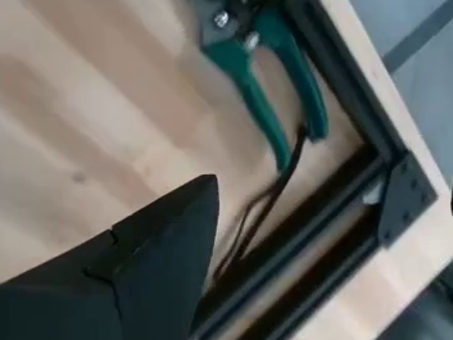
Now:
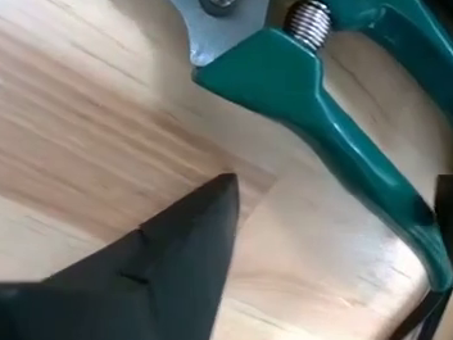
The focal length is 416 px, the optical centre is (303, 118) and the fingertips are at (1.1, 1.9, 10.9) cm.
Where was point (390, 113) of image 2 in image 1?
[276, 88]
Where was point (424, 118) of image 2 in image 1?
[290, 95]
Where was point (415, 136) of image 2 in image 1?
[285, 102]
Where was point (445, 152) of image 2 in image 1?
[298, 113]
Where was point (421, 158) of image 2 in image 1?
[287, 113]
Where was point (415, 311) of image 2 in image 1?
[273, 187]
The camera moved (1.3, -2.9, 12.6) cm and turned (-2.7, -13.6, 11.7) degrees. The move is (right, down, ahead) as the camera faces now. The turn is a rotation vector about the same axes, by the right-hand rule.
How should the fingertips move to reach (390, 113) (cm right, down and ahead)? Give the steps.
Same point in image 1: (276, 88)
Lens distortion: small
With the camera's turn undone = (276, 88) rotated by (2.7, 13.6, -11.7) degrees = (367, 64)
Disparity in y = 64 - 113 = -49 px
Pixels from centre = 64 - 118 = -54 px
Depth = (focal length × move down - pixels from centre × move ahead) / disparity = (416 × (-2.9) - (-54) × 12.6) / (-49) = (-1206.4 - (-680.4)) / (-49) = -526 / (-49) = 10.7 cm
Right of the camera = (x - centre x) × depth / focal length = (390 - 303) × 10.7 / 416 = 2.2 cm
Down from the camera = (y - centre y) × depth / focal length = (113 - 118) × 10.7 / 416 = -0.1 cm
From the fingertips = (right, down, depth) - fingertips = (2.2, -0.1, 10.7) - (1.1, 1.9, 10.9) = (1.1, -2.0, -0.2) cm
If I closed now, would that point be between the fingertips? no
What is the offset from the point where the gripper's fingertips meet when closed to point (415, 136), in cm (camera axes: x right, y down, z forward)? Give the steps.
Same point in image 1: (285, 102)
Lens distortion: small
With the camera's turn undone = (285, 102) rotated by (2.7, 13.6, -11.7) degrees = (379, 76)
Disparity in y = 76 - 136 = -60 px
Pixels from centre = 76 - 118 = -42 px
Depth = (focal length × move down - pixels from centre × move ahead) / disparity = (416 × (-2.9) - (-42) × 12.6) / (-60) = (-1206.4 - (-529.2)) / (-60) = -677.2 / (-60) = 11.3 cm
Right of the camera = (x - centre x) × depth / focal length = (415 - 303) × 11.3 / 416 = 3.0 cm
Down from the camera = (y - centre y) × depth / focal length = (136 - 118) × 11.3 / 416 = 0.5 cm
From the fingertips = (right, down, depth) - fingertips = (3.0, 0.5, 11.3) - (1.1, 1.9, 10.9) = (1.9, -1.4, 0.4) cm
If I closed now, would that point be between the fingertips? maybe
